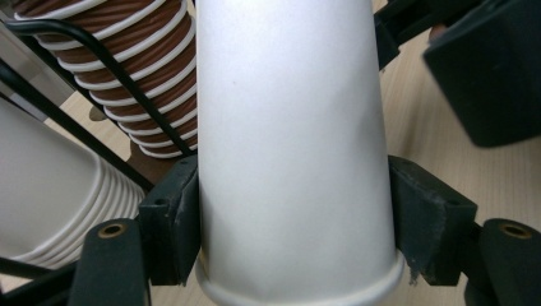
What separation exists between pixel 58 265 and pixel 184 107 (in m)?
0.115

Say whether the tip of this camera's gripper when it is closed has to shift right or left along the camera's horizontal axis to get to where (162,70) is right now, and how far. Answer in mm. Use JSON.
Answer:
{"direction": "left", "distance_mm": 74}

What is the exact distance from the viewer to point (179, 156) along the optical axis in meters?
0.215

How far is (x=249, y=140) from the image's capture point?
0.197 feet

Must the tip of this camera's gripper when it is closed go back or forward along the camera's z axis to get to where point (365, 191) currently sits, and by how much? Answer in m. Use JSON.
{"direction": "back", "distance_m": 0.050}

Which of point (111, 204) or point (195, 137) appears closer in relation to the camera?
point (111, 204)

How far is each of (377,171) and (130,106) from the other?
162 millimetres

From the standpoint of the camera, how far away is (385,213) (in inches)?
2.70

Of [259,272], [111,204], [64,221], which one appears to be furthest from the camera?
[111,204]

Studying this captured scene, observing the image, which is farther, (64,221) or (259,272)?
(64,221)

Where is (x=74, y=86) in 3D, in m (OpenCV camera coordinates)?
(-0.132, -0.046, 0.186)

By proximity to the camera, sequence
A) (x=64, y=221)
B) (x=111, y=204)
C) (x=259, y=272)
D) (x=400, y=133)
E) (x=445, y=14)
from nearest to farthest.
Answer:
(x=259, y=272)
(x=445, y=14)
(x=64, y=221)
(x=111, y=204)
(x=400, y=133)

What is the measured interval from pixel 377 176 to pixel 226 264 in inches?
1.65

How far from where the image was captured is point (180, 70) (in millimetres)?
173

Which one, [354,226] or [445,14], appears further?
[445,14]

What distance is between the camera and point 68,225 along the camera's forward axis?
0.469 feet

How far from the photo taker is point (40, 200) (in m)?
0.131

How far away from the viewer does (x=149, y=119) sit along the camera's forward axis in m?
0.183

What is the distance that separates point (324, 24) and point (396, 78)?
19.1 cm

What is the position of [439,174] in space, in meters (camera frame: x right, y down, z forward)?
(0.104, 0.013, 0.170)

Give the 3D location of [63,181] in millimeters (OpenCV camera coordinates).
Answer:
(-105, 14, 140)

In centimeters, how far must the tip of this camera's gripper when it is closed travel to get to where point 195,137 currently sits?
11.5

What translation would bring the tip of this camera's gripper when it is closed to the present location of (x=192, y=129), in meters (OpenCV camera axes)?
(-0.066, -0.025, 0.087)

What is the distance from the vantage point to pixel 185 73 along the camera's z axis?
0.175 meters

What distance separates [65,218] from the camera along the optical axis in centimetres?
14.2

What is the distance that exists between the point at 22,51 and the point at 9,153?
142.2cm

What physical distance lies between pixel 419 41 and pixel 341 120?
23.9cm
